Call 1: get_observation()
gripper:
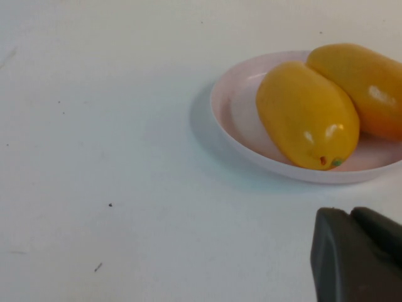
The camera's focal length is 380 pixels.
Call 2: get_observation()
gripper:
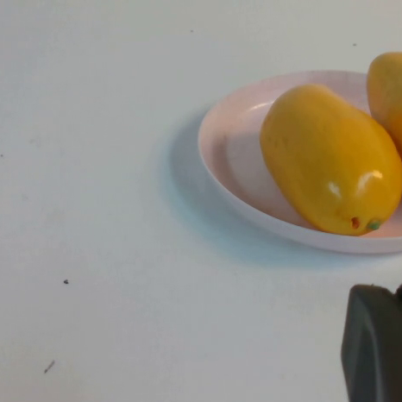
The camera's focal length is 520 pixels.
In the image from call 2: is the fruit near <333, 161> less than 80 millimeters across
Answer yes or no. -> yes
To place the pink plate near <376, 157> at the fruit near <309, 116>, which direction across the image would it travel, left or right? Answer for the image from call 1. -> left
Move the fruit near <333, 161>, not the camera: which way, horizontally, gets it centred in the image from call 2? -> left
